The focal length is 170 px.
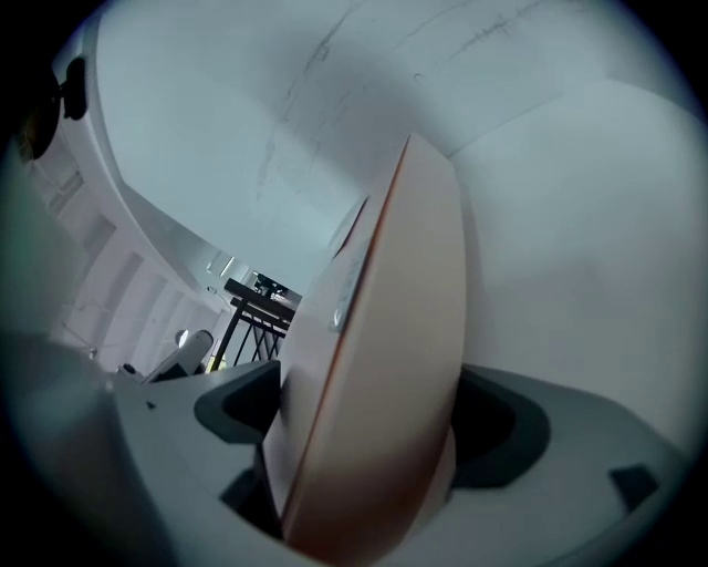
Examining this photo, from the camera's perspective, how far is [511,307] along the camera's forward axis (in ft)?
0.350

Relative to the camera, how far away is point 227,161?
1.074 feet

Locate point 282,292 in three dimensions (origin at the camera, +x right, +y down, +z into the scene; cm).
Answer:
(-257.2, 35.9, 544.8)

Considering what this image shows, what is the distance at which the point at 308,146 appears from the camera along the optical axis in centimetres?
28.5

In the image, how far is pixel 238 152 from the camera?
11.98 inches

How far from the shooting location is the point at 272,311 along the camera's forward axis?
6.661ft

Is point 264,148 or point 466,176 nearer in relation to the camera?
point 466,176

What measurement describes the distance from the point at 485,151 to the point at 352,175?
25.7cm

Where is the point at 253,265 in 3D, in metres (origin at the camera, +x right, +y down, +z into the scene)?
(-0.587, -0.098, 0.856)

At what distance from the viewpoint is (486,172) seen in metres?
0.170

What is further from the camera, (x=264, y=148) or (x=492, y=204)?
(x=264, y=148)

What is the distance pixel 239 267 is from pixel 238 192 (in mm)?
5063

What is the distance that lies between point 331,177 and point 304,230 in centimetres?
22.1

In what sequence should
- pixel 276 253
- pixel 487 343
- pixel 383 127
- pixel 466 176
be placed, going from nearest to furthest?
pixel 487 343 → pixel 466 176 → pixel 383 127 → pixel 276 253

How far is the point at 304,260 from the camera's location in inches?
26.80

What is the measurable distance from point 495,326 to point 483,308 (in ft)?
0.064

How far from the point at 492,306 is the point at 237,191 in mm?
653

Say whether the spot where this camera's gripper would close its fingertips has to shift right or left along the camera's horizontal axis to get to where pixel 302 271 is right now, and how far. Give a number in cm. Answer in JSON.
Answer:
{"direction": "left", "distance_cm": 25.4}

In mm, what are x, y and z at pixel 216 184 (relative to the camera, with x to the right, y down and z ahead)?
(-461, -320, 402)

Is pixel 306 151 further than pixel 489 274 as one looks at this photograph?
Yes

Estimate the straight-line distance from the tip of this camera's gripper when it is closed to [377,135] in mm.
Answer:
350

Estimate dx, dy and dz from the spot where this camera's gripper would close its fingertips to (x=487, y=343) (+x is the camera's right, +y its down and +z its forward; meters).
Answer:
(0.113, -0.003, 0.006)

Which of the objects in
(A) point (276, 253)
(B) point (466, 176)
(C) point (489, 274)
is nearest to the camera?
(C) point (489, 274)

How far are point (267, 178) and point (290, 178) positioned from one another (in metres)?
0.074

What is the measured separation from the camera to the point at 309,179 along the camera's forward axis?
356 mm

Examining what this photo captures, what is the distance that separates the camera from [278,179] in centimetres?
36.8
